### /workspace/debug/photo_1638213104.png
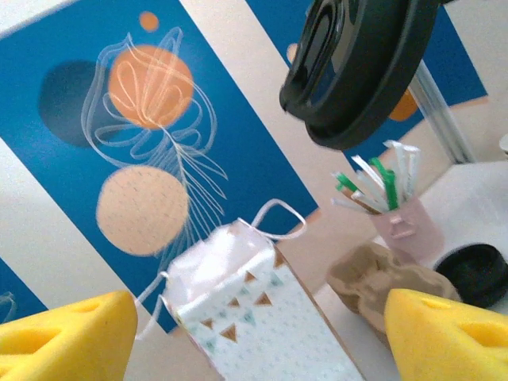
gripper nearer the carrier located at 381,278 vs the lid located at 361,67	the lid
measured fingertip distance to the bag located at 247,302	211 millimeters
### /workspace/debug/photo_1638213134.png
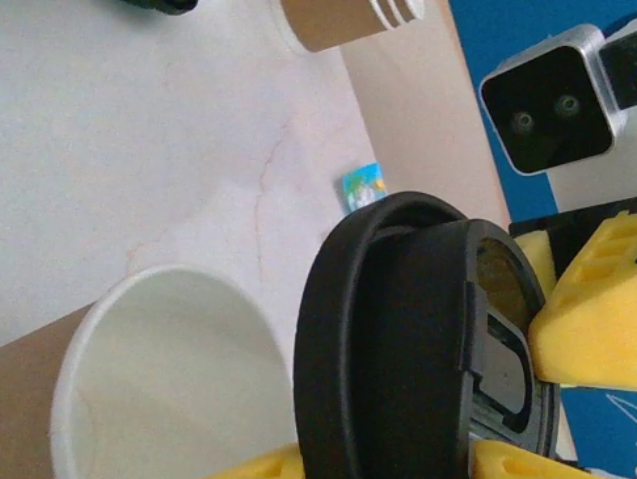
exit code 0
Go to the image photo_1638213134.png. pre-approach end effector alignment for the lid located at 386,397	2 millimeters left, then 17 millimeters up
